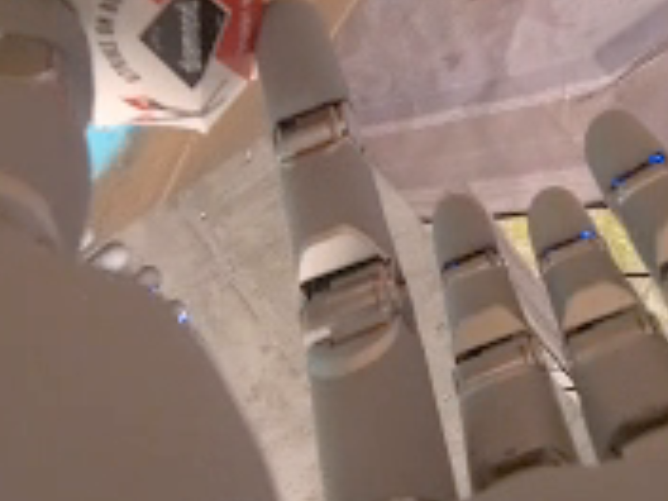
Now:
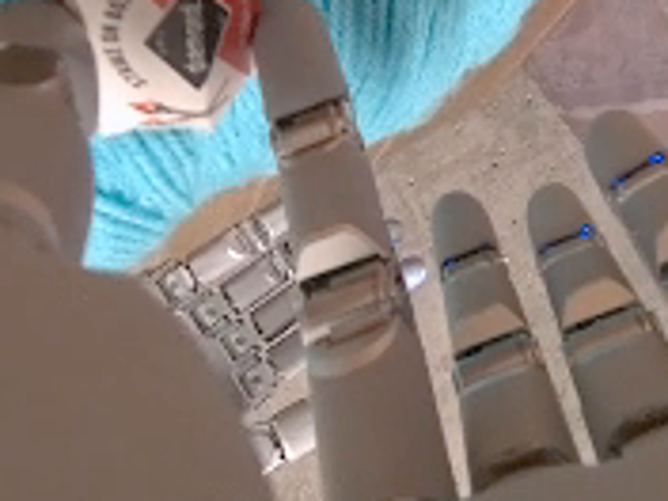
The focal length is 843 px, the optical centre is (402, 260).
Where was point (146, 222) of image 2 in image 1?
out of view
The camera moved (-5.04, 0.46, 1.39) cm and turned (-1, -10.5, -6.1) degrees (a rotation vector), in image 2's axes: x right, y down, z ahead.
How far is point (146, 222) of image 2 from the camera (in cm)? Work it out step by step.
In image 1: out of view, so can't triangulate
Depth by eye: about 21.3 cm
